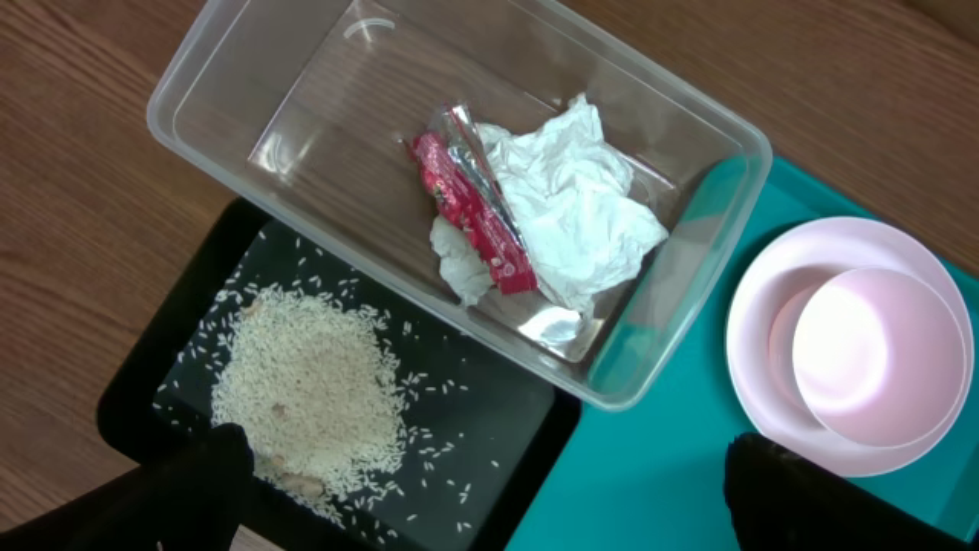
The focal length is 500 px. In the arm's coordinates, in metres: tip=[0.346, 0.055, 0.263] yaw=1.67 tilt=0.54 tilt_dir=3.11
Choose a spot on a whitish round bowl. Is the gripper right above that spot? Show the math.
Whitish round bowl: at (865, 352)
Spot straight below the gripper: (462, 352)
Error right in the image ≈ 0.303 m
Error up in the image ≈ 0.000 m
Image right, in the arm's axes = (cos(yaw), sin(yaw)) = (cos(1.67), sin(1.67)) = (-0.099, 0.995)
Image up, in the arm's axes = (-sin(yaw), cos(yaw)) = (-0.995, -0.099)
Move = error right × image right + error up × image up = 0.303 × (-0.099, 0.995) + 0.000 × (-0.995, -0.099) = (-0.030, 0.301) m
New position = tip + move = (0.346, 0.055) + (-0.030, 0.301) = (0.316, 0.356) m
Distance to move = √((-0.030)² + 0.301²) = 0.302 m
Lined up (within 0.02 m)? 0.302 ≥ 0.02, so no
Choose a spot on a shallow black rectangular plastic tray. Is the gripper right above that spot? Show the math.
Shallow black rectangular plastic tray: at (505, 421)
Spot straight below the gripper: (462, 352)
Error right in the image ≈ 0.032 m
Error up in the image ≈ -0.049 m
Image right, in the arm's axes = (cos(yaw), sin(yaw)) = (cos(1.67), sin(1.67)) = (-0.099, 0.995)
Image up, in the arm's axes = (-sin(yaw), cos(yaw)) = (-0.995, -0.099)
Move = error right × image right + error up × image up = 0.032 × (-0.099, 0.995) + (-0.049) × (-0.995, -0.099) = (0.046, 0.037) m
New position = tip + move = (0.346, 0.055) + (0.046, 0.037) = (0.392, 0.092) m
Distance to move = √(0.046² + 0.037²) = 0.059 m
Lined up (within 0.02 m)? 0.059 ≥ 0.02, so no
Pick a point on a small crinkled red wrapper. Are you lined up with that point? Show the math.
Small crinkled red wrapper: at (473, 215)
Spot straight below the gripper: (462, 352)
Error right in the image ≈ 0.005 m
Error up in the image ≈ 0.092 m
Image right, in the arm's axes = (cos(yaw), sin(yaw)) = (cos(1.67), sin(1.67)) = (-0.099, 0.995)
Image up, in the arm's axes = (-sin(yaw), cos(yaw)) = (-0.995, -0.099)
Move = error right × image right + error up × image up = 0.005 × (-0.099, 0.995) + 0.092 × (-0.995, -0.099) = (-0.092, -0.004) m
New position = tip + move = (0.346, 0.055) + (-0.092, -0.004) = (0.254, 0.051) m
Distance to move = √((-0.092)² + (-0.004)²) = 0.092 m
Lined up (within 0.02 m)? 0.092 ≥ 0.02, so no
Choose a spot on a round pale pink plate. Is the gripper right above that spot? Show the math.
Round pale pink plate: at (757, 291)
Spot straight below the gripper: (462, 352)
Error right in the image ≈ 0.219 m
Error up in the image ≈ 0.046 m
Image right, in the arm's axes = (cos(yaw), sin(yaw)) = (cos(1.67), sin(1.67)) = (-0.099, 0.995)
Image up, in the arm's axes = (-sin(yaw), cos(yaw)) = (-0.995, -0.099)
Move = error right × image right + error up × image up = 0.219 × (-0.099, 0.995) + 0.046 × (-0.995, -0.099) = (-0.067, 0.213) m
New position = tip + move = (0.346, 0.055) + (-0.067, 0.213) = (0.279, 0.268) m
Distance to move = √((-0.067)² + 0.213²) = 0.223 m
Lined up (within 0.02 m)? 0.223 ≥ 0.02, so no
